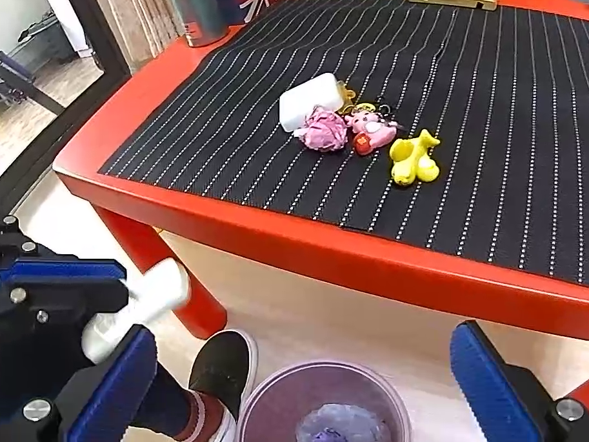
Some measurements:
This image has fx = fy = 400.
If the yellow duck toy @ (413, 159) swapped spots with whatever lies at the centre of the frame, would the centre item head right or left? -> right
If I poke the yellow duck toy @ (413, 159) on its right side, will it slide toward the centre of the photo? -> yes
